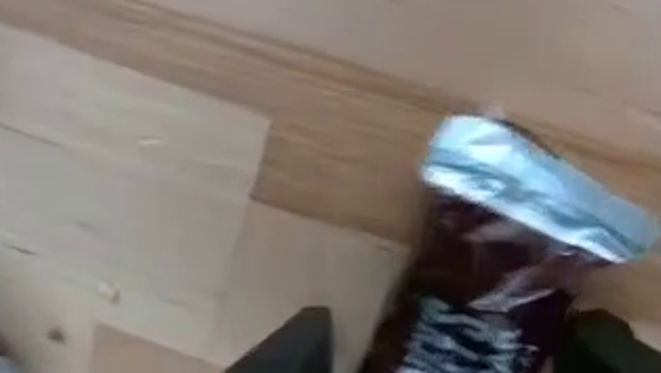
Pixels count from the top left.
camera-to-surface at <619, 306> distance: 9.5 cm
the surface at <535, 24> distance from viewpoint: 8.6 cm
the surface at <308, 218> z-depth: 10.1 cm
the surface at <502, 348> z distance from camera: 9.0 cm
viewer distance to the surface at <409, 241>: 9.9 cm
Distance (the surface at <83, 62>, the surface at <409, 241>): 5.3 cm
